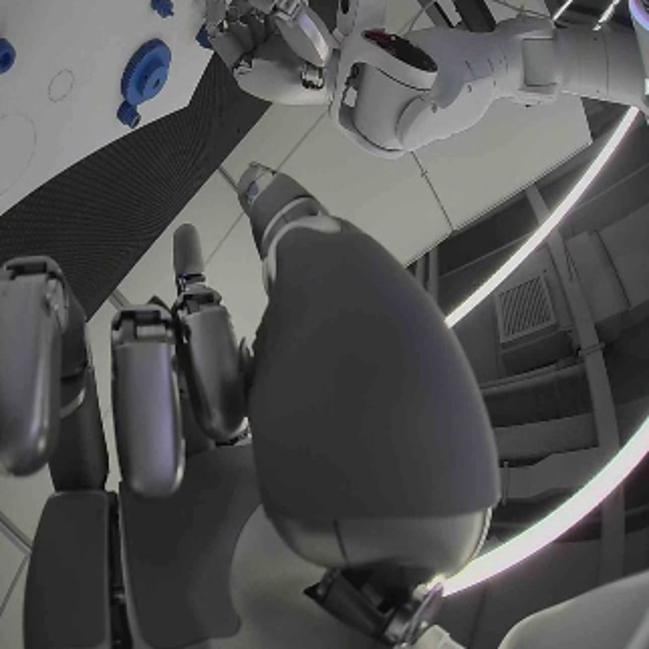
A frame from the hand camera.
Operator: Give me the depth of pixel column 438, row 198. Roughly is fine.
Robot: 1458 mm.
Operator: How distant is pixel column 136, row 39 from pixel column 115, row 208? Roughly is fine.
Robot: 310 mm.
Operator: what depth is pixel column 115, row 208 at
Roughly is fine.
Robot: 367 mm.
Operator: what is distance of pixel column 136, row 39 to the camera
Roughly is fine.
Robot: 144 mm.
Operator: does pixel column 117, row 226 sit further than 780 mm away from the lens
Robot: No.
